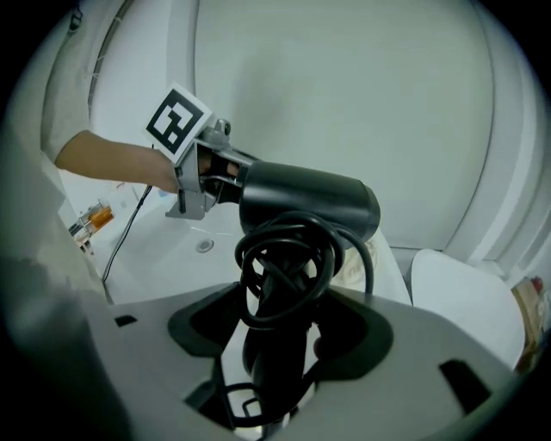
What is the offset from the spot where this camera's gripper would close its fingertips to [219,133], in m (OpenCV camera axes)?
(-0.064, -0.160, 0.030)

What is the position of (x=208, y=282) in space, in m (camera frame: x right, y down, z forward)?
(-0.214, 0.194, 0.357)

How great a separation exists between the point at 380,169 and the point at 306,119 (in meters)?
0.358

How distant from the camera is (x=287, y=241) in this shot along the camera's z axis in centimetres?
9.4

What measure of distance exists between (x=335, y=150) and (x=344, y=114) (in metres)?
0.144

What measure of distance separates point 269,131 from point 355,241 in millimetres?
563

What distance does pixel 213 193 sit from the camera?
0.539ft

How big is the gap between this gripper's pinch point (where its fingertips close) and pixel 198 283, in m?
0.379

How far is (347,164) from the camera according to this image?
0.465 m

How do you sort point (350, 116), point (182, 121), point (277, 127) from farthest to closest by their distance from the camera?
point (277, 127) > point (350, 116) > point (182, 121)

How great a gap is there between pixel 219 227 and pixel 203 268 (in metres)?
0.163

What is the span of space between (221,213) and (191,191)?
34.8cm

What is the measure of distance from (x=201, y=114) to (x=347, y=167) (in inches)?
20.98

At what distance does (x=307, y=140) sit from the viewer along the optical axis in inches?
18.35

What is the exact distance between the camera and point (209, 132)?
123 millimetres

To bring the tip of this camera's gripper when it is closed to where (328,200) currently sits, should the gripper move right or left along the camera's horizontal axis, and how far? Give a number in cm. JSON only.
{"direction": "right", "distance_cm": 5.2}

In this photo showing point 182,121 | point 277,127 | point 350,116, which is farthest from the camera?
point 277,127

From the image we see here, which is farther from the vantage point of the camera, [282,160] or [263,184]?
[282,160]

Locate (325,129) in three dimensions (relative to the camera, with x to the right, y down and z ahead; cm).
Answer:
(18.6, -34.7, 42.2)

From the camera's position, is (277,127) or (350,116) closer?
(350,116)

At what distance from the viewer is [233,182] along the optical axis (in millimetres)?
146

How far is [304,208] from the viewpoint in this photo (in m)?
0.108

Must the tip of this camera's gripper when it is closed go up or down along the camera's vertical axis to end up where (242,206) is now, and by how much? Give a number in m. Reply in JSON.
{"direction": "up", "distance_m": 0.065}

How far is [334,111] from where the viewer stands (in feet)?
1.233

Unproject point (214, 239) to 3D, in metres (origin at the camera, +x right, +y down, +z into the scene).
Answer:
(-0.243, 0.074, 0.476)

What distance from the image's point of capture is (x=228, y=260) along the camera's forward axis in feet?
1.347
